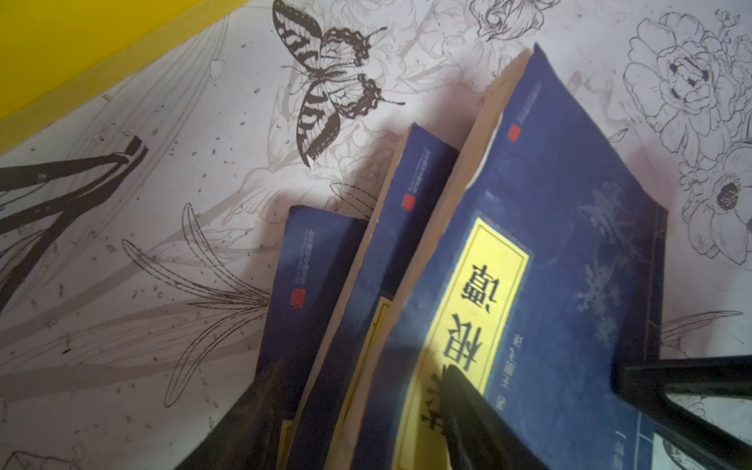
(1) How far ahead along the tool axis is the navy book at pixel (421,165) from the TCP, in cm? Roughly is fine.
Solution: Looks like 6 cm.
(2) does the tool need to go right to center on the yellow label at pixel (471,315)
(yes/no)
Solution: yes
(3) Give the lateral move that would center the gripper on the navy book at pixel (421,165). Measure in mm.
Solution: Something like 29 mm right.
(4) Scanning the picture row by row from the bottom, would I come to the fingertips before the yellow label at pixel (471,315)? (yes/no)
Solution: Yes.
